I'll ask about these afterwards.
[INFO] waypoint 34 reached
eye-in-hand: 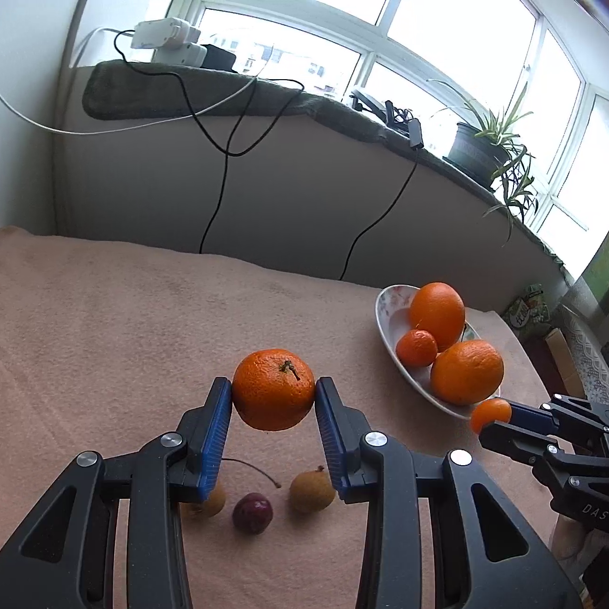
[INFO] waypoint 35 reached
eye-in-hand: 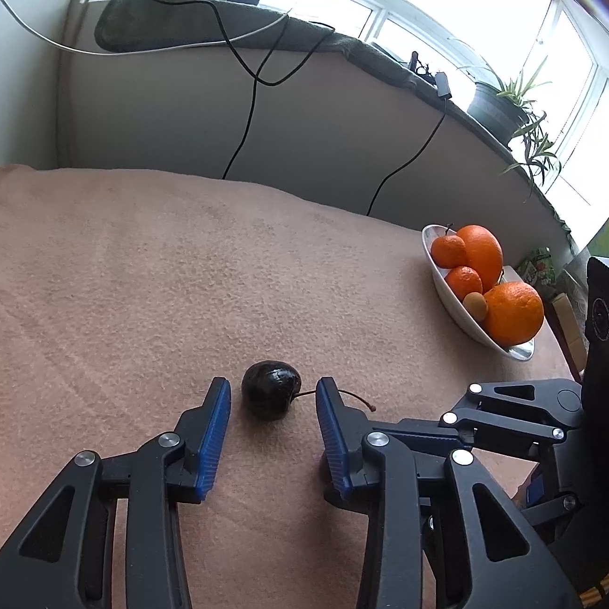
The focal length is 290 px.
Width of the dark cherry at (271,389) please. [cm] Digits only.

2.5

